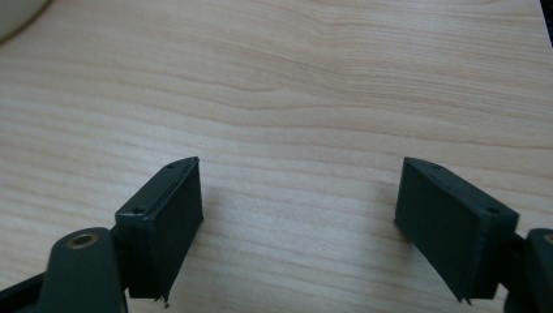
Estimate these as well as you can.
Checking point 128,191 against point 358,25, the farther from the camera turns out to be point 358,25.
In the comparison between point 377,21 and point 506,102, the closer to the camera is point 506,102.
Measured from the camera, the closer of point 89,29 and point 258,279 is point 258,279.
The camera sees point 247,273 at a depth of 9.8 cm.
